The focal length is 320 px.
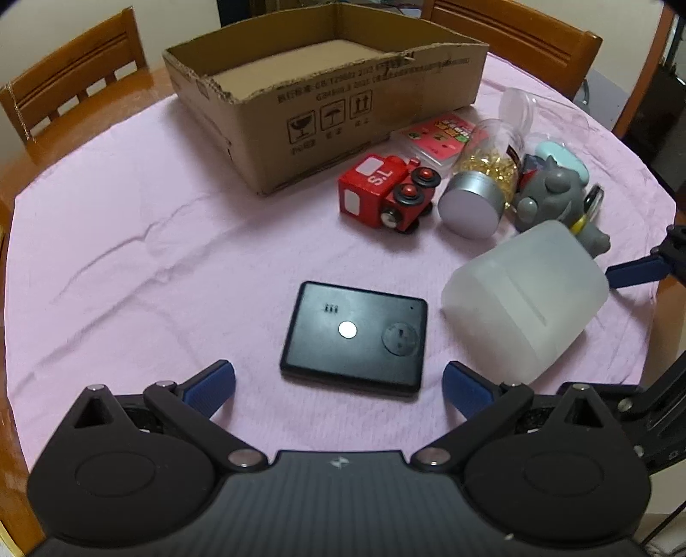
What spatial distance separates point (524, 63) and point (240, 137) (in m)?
0.585

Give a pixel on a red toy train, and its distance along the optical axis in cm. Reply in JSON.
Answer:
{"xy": [386, 193], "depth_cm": 17.4}

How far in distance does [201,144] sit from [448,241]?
0.218 meters

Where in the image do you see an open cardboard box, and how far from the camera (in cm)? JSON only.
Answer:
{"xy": [343, 107], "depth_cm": 18.6}

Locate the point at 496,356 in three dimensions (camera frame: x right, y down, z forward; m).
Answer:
(0.072, 0.031, 0.131)

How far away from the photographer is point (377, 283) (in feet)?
0.570

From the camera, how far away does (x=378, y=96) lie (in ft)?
0.640

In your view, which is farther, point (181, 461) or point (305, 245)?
point (305, 245)

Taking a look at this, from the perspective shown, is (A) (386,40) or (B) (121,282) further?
(A) (386,40)

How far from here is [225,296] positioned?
6.64 inches

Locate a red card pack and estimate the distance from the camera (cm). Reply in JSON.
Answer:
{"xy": [442, 137], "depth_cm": 23.0}

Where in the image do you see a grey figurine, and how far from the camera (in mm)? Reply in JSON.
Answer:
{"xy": [553, 202], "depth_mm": 153}

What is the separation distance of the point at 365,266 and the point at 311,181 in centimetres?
7.8

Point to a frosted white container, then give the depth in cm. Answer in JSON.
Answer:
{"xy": [528, 300], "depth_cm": 12.3}

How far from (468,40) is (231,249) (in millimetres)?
291

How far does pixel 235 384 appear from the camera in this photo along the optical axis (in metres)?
0.141

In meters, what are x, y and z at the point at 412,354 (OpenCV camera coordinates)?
(0.035, 0.032, 0.146)

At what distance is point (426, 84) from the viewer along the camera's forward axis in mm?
210

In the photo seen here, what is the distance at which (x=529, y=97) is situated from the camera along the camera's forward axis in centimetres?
21.5

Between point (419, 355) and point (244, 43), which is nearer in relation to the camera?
point (419, 355)

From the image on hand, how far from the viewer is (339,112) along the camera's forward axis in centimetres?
18.7

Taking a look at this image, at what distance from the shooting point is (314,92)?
16.3 cm
